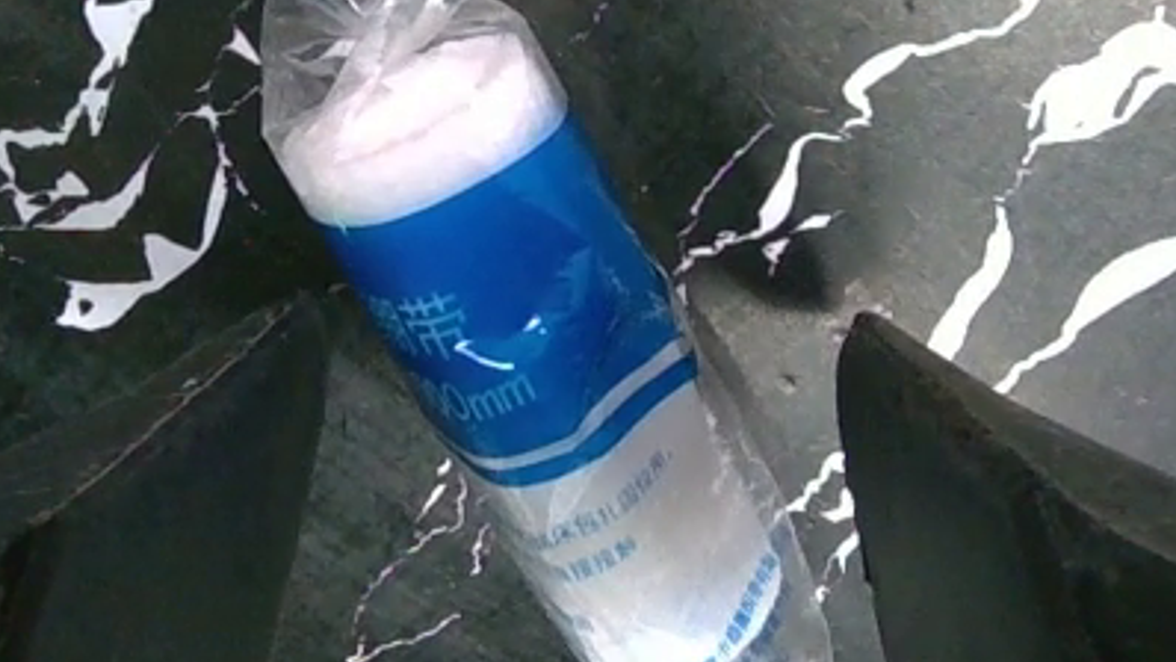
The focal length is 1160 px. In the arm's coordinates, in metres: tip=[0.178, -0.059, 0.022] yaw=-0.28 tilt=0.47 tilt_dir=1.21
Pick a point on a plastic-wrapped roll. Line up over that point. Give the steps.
Plastic-wrapped roll: pixel (506, 332)
Spot straight below the gripper: (573, 338)
Offset right in the image ≈ -0.007 m
Offset up in the image ≈ 0.018 m
Image right, in the arm's axes = (cos(yaw), sin(yaw)) = (cos(-0.28), sin(-0.28)) = (0.961, -0.276)
Image up, in the arm's axes = (-sin(yaw), cos(yaw)) = (0.276, 0.961)
Move = offset right × image right + offset up × image up = -0.007 × (0.961, -0.276) + 0.018 × (0.276, 0.961) = (-0.002, 0.019) m
Goal = tip + move = (0.178, -0.059) + (-0.002, 0.019) = (0.176, -0.040) m
Length of the move = √((-0.002)² + 0.019²) = 0.019 m
Lined up before moving (within 0.02 m)? 0.019 < 0.02, so yes
